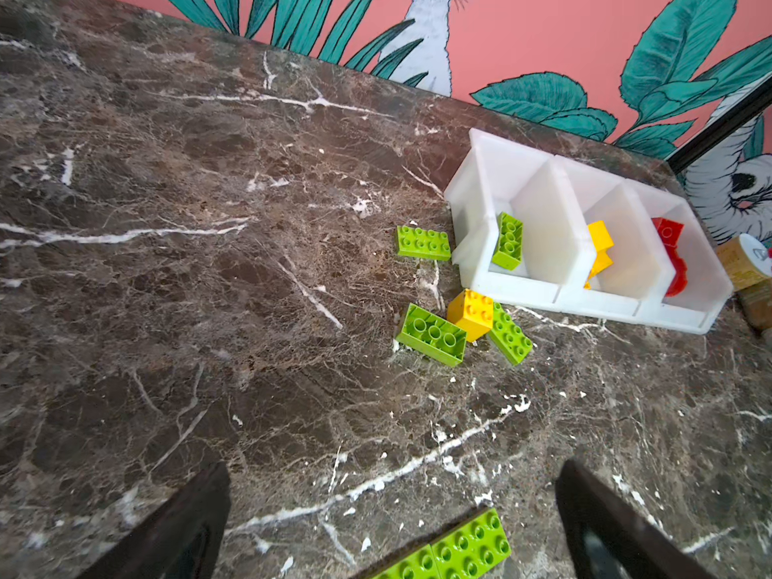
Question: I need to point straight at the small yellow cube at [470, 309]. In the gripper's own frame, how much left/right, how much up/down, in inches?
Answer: 3.1 inches right and 2.8 inches down

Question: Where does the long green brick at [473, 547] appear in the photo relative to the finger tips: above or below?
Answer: below

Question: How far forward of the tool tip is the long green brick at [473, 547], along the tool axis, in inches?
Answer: 3.3 inches

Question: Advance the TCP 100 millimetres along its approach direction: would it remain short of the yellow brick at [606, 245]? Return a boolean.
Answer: true

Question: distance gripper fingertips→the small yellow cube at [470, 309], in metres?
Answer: 0.238 metres

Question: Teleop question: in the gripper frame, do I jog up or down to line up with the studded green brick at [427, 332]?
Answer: down

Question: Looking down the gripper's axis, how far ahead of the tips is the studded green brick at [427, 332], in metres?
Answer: 0.203 metres

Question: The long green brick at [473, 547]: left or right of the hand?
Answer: right

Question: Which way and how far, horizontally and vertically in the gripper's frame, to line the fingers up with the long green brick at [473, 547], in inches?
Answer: 2.6 inches right and 7.7 inches down

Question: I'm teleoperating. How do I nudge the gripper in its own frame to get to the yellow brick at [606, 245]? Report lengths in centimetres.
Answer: 26.1 centimetres right, 4.9 centimetres down and 31.0 centimetres forward

